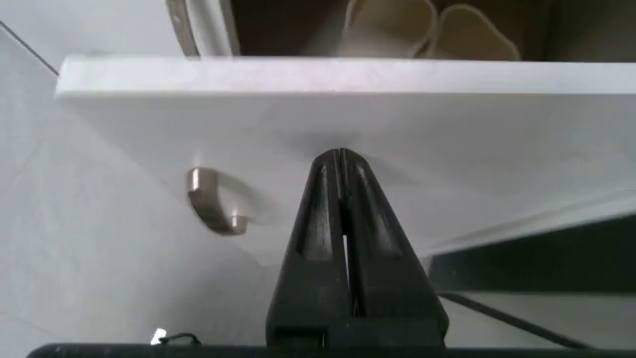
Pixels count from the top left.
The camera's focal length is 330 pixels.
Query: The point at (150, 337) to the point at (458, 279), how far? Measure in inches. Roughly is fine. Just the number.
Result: 29
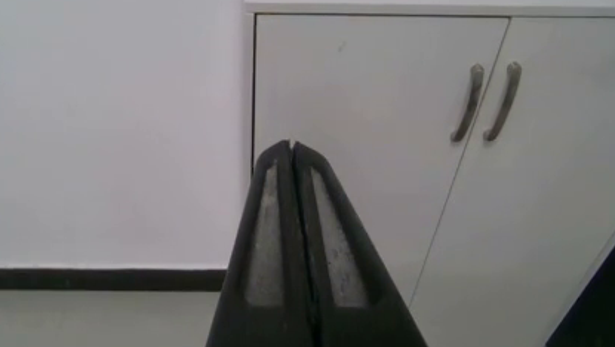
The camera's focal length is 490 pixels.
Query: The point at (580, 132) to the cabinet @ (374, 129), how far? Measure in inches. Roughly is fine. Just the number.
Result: 9
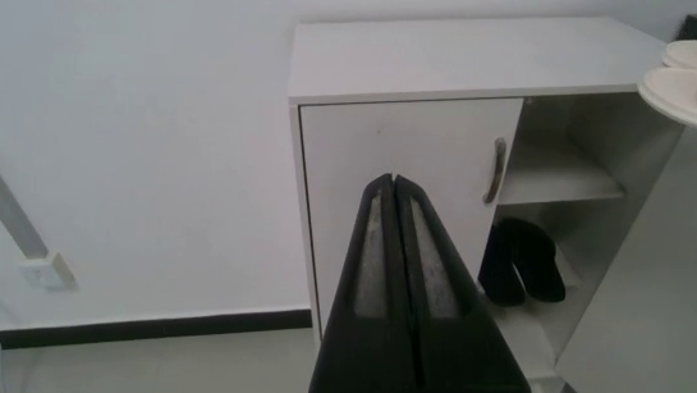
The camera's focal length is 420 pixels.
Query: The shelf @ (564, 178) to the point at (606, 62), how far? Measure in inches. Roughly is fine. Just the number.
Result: 8
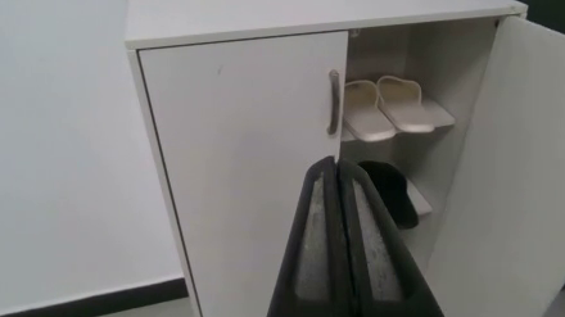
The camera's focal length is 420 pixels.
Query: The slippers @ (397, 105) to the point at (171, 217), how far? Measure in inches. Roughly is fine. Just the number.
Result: 15
